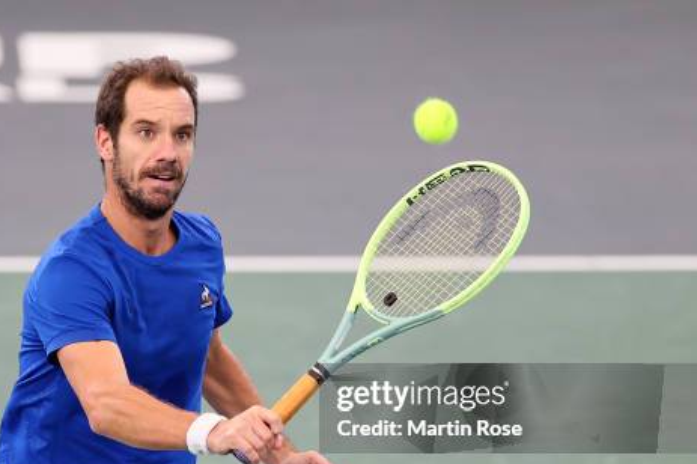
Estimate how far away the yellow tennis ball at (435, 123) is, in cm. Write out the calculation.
Edge pixels: (435, 97), (435, 144)
Real size ≈ 18.6 cm
Size in the image = 144 - 97 = 47 px
Focal length ≈ 3530 px
Depth = focal length · real size / size in the image = 3530 · 18.6 / 47 = 1397.0 cm
